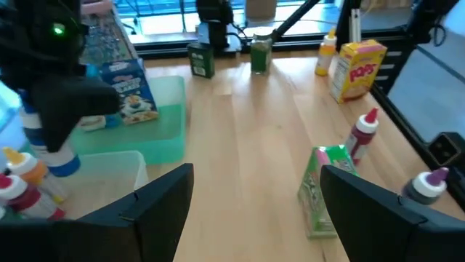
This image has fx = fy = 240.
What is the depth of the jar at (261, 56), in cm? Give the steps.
Actual size ~ 11.0 cm
Edges: (261, 28), (261, 73)
Apparent size = 73 - 28 = 45 px
Distance from the camera = focal length * actual size / apparent size = 240 * 11.0 / 45 = 58.7 cm
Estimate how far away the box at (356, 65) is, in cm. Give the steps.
Actual size ~ 13.2 cm
Edges: (341, 102), (367, 40)
Apparent size = sqrt((367 - 341)**2 + (102 - 40)**2) = 67 px
Distance from the camera = focal length * actual size / apparent size = 240 * 13.2 / 67 = 47.3 cm
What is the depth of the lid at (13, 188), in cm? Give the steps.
Actual size ~ 2.9 cm
Edges: (13, 175), (13, 199)
Apparent size = 199 - 175 = 24 px
Distance from the camera = focal length * actual size / apparent size = 240 * 2.9 / 24 = 29.0 cm
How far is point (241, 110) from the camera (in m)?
0.523
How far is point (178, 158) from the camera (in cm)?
42.3
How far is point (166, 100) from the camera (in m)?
0.535
